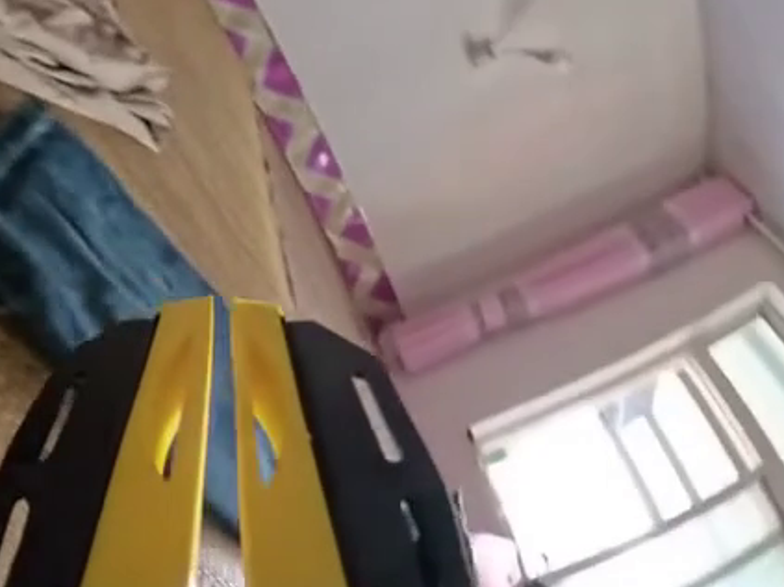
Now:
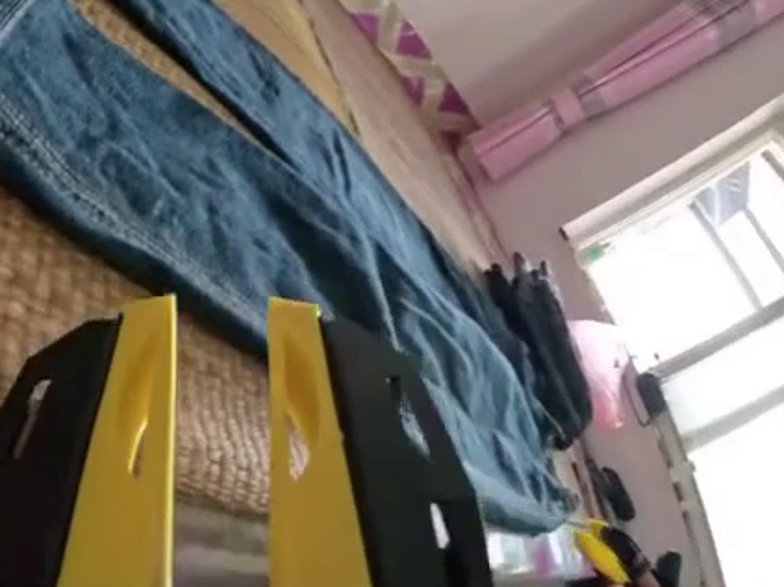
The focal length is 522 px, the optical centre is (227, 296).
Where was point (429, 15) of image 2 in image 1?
[378, 206]
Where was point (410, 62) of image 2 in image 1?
[351, 247]
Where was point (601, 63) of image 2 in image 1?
[531, 274]
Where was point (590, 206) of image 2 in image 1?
[500, 409]
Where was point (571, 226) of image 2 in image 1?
[479, 427]
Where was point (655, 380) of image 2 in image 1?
[543, 586]
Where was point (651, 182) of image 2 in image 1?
[563, 392]
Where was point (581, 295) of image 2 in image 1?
[480, 498]
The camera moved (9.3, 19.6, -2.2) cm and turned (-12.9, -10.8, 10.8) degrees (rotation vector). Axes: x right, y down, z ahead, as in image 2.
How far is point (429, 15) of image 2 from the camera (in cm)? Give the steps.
Same point in image 1: (378, 206)
Lens distortion: too large to triangulate
Depth by eye ≈ 229.2 cm
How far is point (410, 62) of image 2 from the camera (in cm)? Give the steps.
Same point in image 1: (351, 247)
Lens distortion: too large to triangulate
Depth by eye ≈ 248.1 cm
